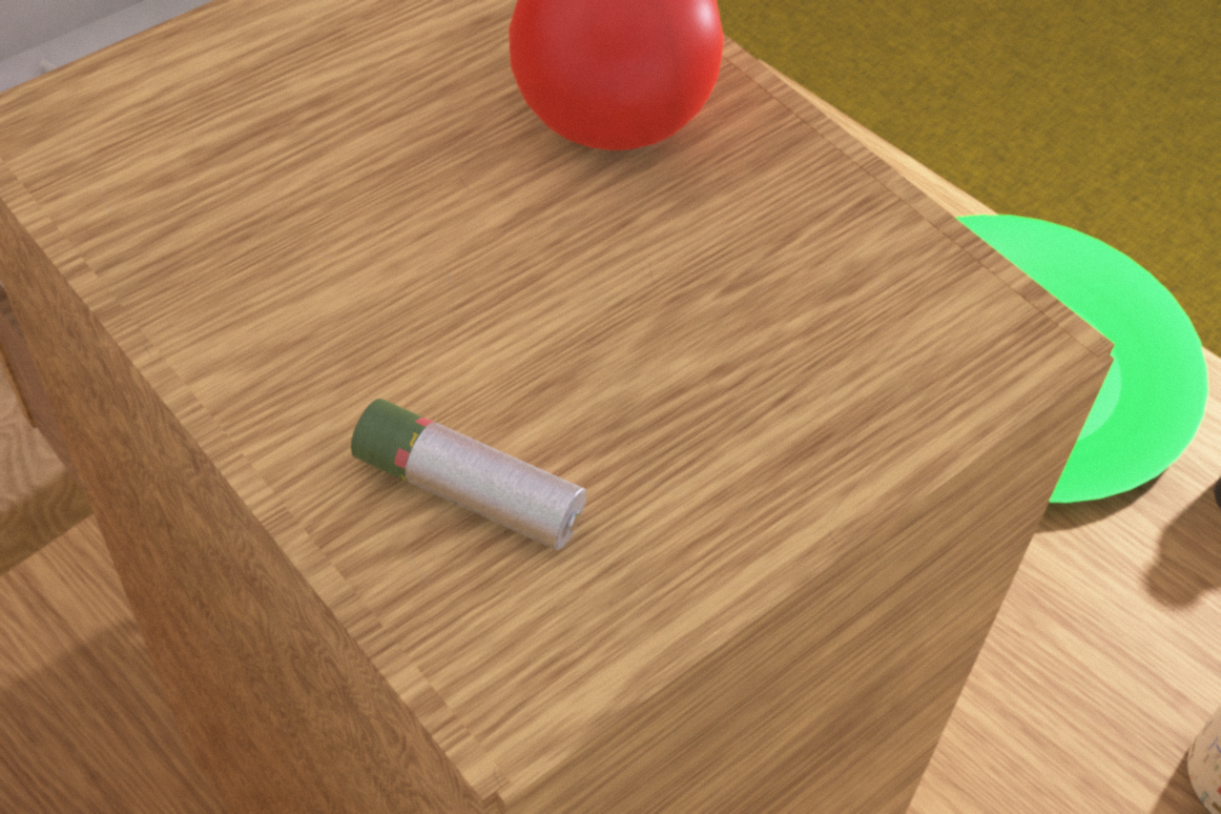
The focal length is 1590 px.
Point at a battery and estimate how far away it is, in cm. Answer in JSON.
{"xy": [468, 473], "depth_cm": 43.1}
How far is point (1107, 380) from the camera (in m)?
1.108
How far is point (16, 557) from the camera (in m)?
1.260
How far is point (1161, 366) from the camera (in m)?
1.107
